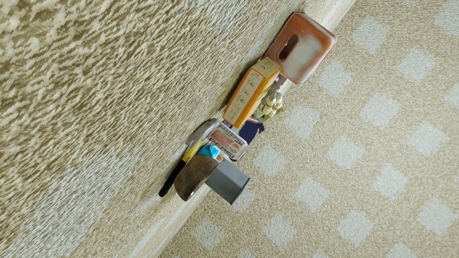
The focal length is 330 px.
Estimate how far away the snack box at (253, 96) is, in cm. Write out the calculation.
Edge pixels: (271, 59), (229, 123)
Physical size across the view ≈ 23.7 cm
Apparent size = sqrt((271 - 229)^2 + (123 - 59)^2) = 77 px
Depth = focal length * physical size / apparent size = 330 * 23.7 / 77 = 101.6 cm
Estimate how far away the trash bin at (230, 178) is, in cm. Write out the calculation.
Edge pixels: (213, 170), (242, 192)
Physical size across the view ≈ 15.3 cm
Apparent size = sqrt((242 - 213)^2 + (192 - 170)^2) = 36 px
Depth = focal length * physical size / apparent size = 330 * 15.3 / 36 = 140.2 cm
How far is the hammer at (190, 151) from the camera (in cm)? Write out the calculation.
Edge pixels: (214, 118), (159, 193)
Physical size across the view ≈ 29.2 cm
Apparent size = sqrt((214 - 159)^2 + (193 - 118)^2) = 93 px
Depth = focal length * physical size / apparent size = 330 * 29.2 / 93 = 103.6 cm
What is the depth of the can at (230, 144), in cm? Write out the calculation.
Edge pixels: (213, 129), (243, 154)
Physical size across the view ≈ 13.6 cm
Apparent size = sqrt((243 - 213)^2 + (154 - 129)^2) = 39 px
Depth = focal length * physical size / apparent size = 330 * 13.6 / 39 = 115.1 cm
